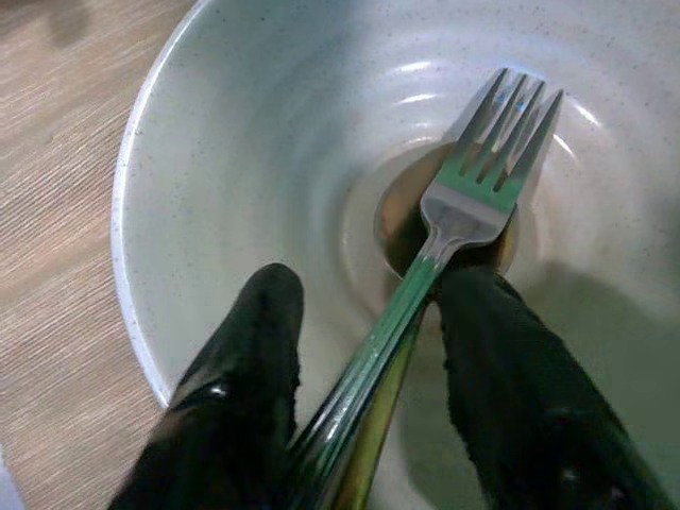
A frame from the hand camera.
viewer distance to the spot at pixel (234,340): 7.9 cm
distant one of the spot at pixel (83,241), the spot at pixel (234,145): the spot at pixel (83,241)
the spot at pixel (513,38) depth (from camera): 12.1 cm
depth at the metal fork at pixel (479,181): 12.6 cm
